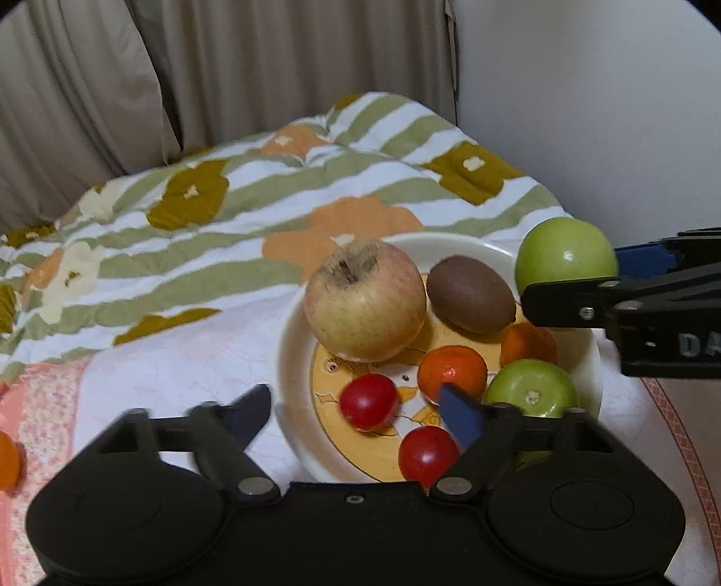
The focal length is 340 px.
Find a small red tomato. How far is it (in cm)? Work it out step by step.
Position in the image: (369, 399)
Edges: (343, 415), (396, 388)
Apparent size = sqrt((396 - 343)^2 + (415 - 388)^2) = 59 px
Actual size: about 3.3 cm
Distance = focal length * actual size / apparent size = 340 * 3.3 / 59 = 19.0 cm
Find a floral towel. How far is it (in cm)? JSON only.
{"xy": [224, 228], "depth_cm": 66.8}
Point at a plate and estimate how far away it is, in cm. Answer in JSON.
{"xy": [309, 379], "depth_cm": 21.0}
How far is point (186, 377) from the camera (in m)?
0.229
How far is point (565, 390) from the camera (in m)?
0.137
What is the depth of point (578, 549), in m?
0.036
